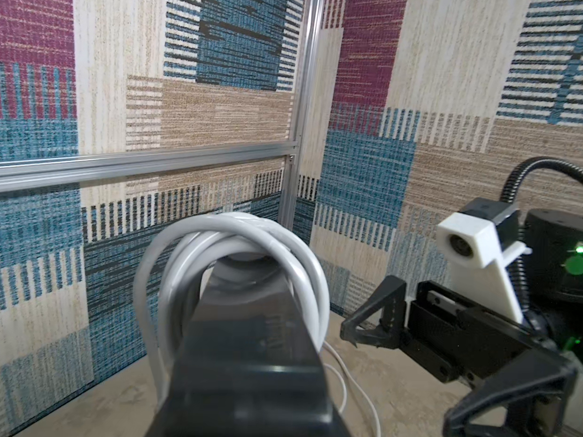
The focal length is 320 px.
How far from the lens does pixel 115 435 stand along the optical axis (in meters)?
0.465

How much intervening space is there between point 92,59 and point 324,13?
0.579m

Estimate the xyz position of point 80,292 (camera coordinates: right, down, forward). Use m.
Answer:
(-0.341, 0.111, 0.471)

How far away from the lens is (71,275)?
45.0cm

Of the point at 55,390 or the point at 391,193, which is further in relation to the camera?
the point at 391,193

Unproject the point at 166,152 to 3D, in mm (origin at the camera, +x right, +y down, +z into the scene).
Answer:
(-215, -105, 507)

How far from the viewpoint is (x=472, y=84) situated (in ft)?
2.132

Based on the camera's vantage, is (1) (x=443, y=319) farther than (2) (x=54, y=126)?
No

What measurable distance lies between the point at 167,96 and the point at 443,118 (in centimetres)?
54.6

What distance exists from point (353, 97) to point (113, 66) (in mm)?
541

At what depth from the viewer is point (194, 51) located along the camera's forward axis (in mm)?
521

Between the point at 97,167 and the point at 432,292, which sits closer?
the point at 432,292

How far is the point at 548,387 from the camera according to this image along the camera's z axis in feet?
0.748

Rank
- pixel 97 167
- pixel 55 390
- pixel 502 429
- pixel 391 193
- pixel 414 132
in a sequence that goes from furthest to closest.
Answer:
pixel 391 193
pixel 414 132
pixel 55 390
pixel 97 167
pixel 502 429

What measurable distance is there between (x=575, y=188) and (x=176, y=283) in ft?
2.373

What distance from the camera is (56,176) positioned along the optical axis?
362mm

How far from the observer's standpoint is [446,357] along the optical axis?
0.301 metres

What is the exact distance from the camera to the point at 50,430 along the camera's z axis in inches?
17.56

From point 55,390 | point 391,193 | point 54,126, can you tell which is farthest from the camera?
point 391,193

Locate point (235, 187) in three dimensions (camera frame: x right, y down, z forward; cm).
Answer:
(-13.9, -6.9, 73.2)

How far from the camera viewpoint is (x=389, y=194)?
777 millimetres

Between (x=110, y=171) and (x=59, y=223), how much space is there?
101 mm

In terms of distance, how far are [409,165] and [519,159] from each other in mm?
185
